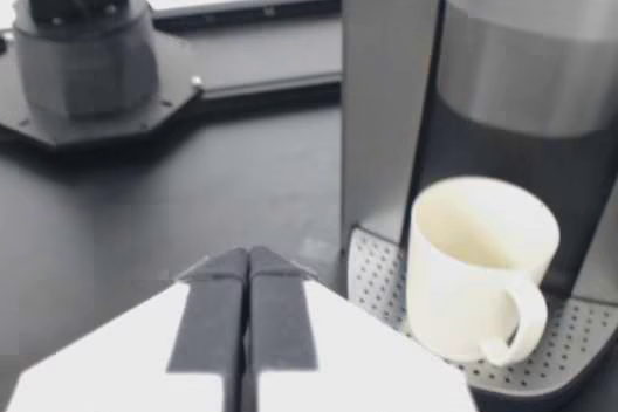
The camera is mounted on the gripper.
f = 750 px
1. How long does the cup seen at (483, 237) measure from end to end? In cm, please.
around 11.1 centimeters
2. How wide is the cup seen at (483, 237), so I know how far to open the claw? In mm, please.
Probably around 72 millimeters.
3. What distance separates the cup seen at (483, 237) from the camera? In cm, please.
I'd say 46.3 centimeters.
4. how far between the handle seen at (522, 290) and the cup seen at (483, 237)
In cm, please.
The distance is about 7.8 centimeters.
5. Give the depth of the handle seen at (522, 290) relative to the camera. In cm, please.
Estimated at 39.1 centimeters.
